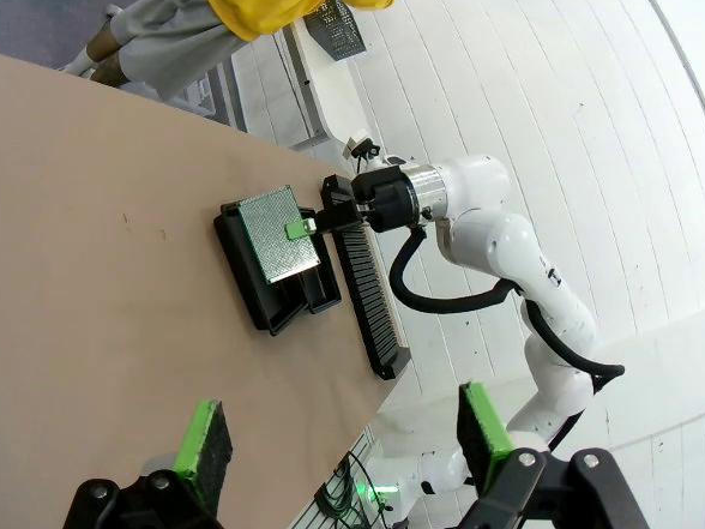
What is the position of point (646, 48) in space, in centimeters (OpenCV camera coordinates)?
(148.0, -109.0, 163.3)

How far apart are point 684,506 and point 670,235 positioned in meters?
1.475

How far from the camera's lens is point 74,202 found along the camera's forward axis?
0.355 meters

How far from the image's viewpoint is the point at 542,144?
74.60 inches

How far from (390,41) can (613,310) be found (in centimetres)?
178.0

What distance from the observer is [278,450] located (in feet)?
1.790

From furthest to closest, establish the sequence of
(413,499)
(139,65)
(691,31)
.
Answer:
1. (691,31)
2. (139,65)
3. (413,499)

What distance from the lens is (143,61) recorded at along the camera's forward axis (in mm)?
1149

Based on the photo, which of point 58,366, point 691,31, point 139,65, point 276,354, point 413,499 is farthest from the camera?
point 691,31

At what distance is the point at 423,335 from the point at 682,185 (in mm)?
1527

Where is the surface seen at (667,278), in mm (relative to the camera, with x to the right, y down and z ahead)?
(1506, 67, 1695)

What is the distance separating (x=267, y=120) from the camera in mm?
2439

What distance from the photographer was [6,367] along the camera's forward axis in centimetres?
24.7

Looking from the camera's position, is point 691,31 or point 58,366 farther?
point 691,31

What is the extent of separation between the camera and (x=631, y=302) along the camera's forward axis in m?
1.762

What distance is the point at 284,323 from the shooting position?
617mm

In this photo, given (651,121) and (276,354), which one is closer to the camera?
(276,354)

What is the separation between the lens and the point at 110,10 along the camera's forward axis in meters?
1.566

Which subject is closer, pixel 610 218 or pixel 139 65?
pixel 139 65

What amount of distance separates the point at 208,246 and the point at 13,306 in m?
0.289

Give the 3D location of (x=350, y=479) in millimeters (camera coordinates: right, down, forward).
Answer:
(-5, 516, 958)

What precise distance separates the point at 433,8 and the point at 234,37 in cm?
138.0

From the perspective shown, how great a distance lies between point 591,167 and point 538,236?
0.435 meters
